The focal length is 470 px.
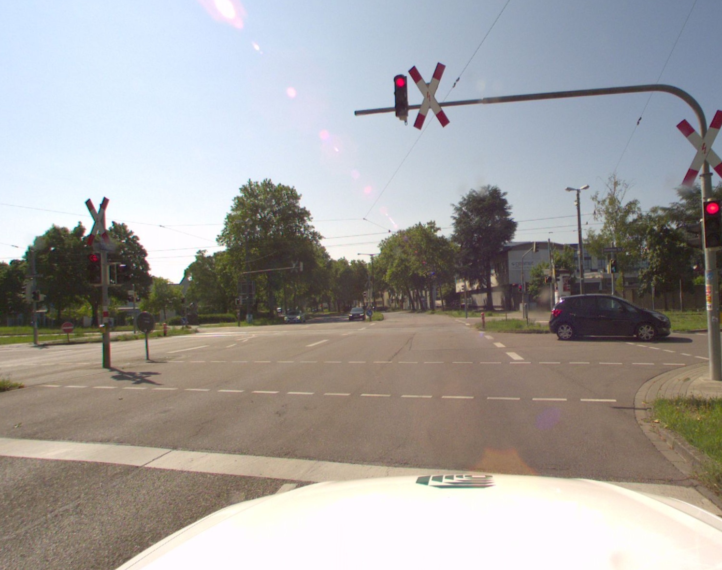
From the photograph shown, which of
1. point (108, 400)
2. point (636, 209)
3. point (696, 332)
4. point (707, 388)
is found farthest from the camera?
point (636, 209)

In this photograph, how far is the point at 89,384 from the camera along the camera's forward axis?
10.7 meters

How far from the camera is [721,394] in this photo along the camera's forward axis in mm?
5516

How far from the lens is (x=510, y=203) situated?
211ft

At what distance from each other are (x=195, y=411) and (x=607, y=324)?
42.3ft

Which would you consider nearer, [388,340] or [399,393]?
[399,393]

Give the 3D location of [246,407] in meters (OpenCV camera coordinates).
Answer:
(-1.63, 1.81, 7.36)

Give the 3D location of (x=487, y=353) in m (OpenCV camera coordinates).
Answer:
(3.58, 1.91, 12.72)

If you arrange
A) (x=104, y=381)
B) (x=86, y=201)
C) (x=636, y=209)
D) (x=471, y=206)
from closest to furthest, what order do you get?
(x=104, y=381)
(x=86, y=201)
(x=636, y=209)
(x=471, y=206)

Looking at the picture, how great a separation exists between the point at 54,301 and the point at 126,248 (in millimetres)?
11825

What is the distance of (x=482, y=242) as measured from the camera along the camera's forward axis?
212 feet

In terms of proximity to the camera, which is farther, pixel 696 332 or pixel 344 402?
pixel 696 332

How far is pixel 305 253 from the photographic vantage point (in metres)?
61.2

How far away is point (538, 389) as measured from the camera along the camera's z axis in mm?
7292

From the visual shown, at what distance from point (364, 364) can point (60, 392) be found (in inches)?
231

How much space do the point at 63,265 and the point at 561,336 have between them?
189 ft

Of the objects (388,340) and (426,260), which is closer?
(388,340)

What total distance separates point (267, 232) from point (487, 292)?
102 ft

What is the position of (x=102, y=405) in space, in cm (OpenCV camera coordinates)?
(-400, 190, 833)

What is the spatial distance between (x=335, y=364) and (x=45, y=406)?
5497 millimetres

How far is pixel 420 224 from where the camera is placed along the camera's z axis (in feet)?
204

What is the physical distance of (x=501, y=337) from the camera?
17468 millimetres

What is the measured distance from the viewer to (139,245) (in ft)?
217
